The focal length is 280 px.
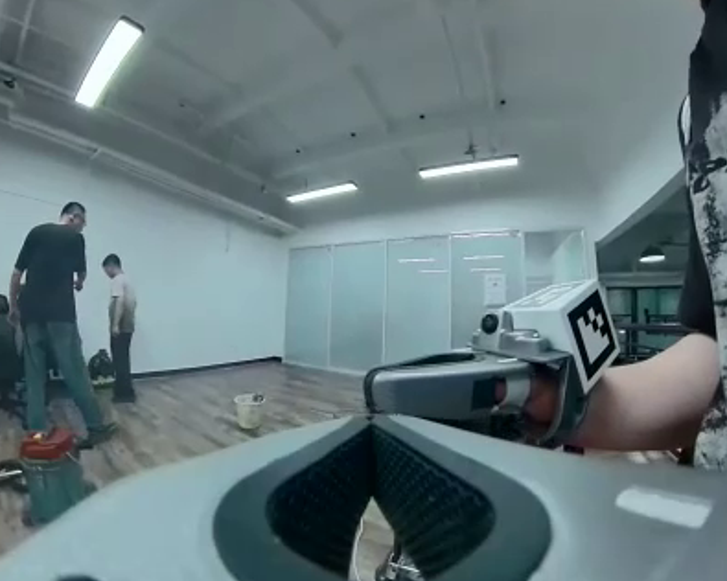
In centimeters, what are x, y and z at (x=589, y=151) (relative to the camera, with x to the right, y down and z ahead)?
(335.7, -203.8, 316.5)

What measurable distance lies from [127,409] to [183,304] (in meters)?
2.04

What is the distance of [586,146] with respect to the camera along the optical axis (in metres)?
3.20

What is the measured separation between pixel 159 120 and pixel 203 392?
3.95 metres

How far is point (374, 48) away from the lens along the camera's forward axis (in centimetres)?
236.7

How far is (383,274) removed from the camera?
4.75 meters

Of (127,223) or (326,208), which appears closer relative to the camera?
(127,223)

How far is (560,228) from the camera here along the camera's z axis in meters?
3.60

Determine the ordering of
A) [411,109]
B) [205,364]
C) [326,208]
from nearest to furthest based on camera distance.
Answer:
[411,109]
[205,364]
[326,208]

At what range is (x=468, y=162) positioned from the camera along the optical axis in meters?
3.04

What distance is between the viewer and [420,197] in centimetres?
458.2

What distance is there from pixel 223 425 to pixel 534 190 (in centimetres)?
508.5

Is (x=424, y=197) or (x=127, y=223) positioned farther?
(x=424, y=197)

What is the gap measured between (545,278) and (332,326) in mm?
3661

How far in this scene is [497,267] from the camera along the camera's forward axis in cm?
395.3

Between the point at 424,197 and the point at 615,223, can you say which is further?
the point at 424,197

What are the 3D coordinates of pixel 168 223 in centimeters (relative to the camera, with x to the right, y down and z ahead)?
(-299.0, -101.7, 367.7)

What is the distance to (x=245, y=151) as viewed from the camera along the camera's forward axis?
4322mm

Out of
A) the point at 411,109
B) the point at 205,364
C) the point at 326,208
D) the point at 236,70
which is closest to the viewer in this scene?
the point at 236,70

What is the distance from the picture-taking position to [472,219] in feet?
13.71

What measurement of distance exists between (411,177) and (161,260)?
4316 mm

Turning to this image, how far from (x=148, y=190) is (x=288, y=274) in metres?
3.07

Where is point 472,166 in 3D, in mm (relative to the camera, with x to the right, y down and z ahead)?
(1315, -1500, 3060)
